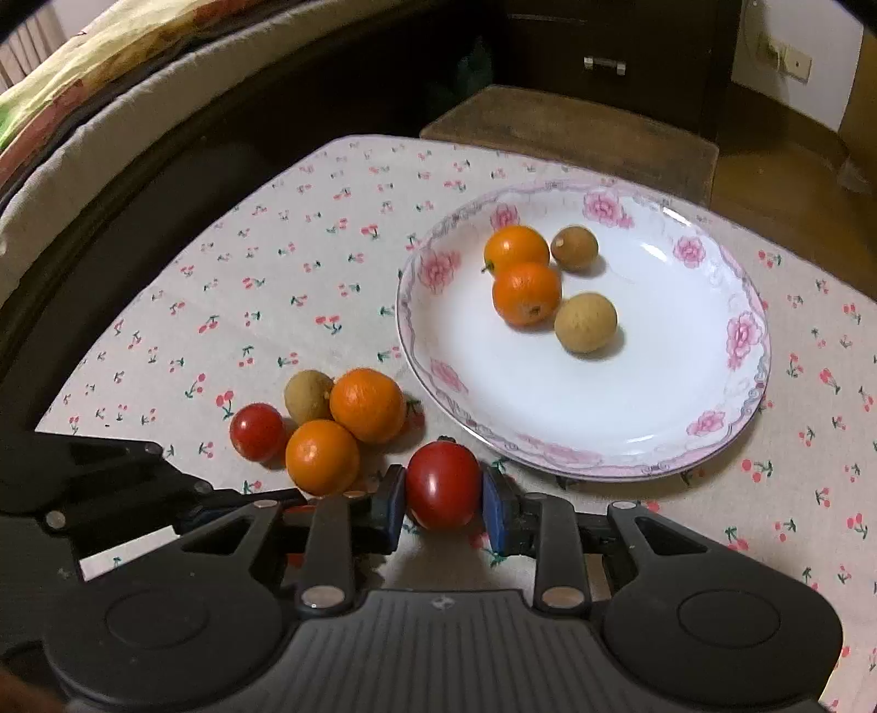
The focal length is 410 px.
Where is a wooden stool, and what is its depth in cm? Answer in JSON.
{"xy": [540, 124], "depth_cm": 33.5}
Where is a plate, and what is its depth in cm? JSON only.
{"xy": [650, 405], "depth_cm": 17.1}
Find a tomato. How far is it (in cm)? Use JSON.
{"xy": [443, 479], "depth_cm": 13.3}
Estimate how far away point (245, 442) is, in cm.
17.4
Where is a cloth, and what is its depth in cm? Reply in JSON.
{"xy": [288, 286], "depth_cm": 25.1}
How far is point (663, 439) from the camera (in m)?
0.151
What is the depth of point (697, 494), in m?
0.152
